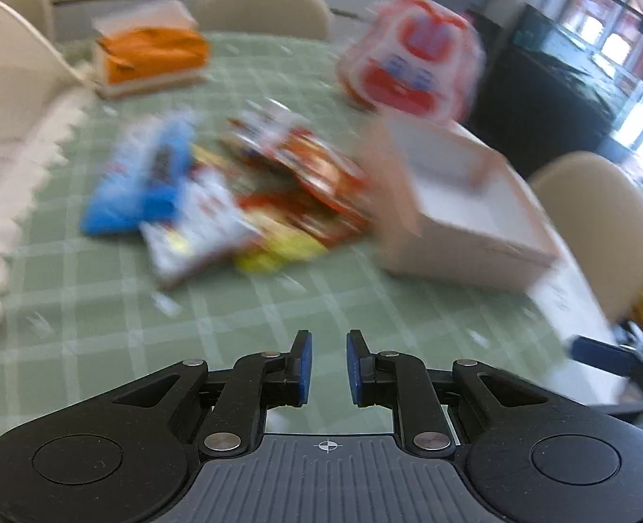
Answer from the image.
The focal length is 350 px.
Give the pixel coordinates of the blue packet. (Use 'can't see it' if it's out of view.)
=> (141, 181)
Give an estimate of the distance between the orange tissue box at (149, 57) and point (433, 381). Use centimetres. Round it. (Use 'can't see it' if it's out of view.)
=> 49
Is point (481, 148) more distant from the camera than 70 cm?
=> No
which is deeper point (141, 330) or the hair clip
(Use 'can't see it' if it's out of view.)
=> can't see it
